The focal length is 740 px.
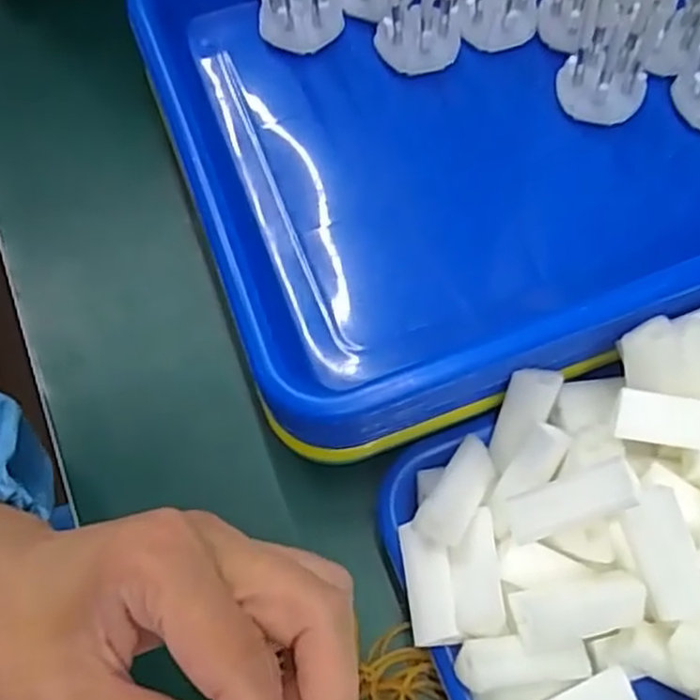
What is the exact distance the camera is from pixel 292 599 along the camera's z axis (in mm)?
192

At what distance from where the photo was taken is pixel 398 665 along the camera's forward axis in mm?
283

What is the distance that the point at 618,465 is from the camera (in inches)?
9.60

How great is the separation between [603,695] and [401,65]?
279 mm

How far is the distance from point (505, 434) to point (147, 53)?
0.791 ft

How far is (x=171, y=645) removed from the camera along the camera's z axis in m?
0.178

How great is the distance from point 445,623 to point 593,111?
0.227 meters

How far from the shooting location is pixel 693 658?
23.7 cm

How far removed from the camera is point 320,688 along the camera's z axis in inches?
7.17

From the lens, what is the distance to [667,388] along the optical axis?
0.260 meters

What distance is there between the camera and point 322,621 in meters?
0.189

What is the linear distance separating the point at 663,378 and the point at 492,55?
185 millimetres

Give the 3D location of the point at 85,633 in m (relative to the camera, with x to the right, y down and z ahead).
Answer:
(-0.068, 0.075, 0.193)

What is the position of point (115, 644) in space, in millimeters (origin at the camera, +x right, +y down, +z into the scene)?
(-62, 79, 196)

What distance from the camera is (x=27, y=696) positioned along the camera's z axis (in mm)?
183

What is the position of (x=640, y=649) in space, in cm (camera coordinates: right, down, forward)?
(10.4, 10.7, 25.0)
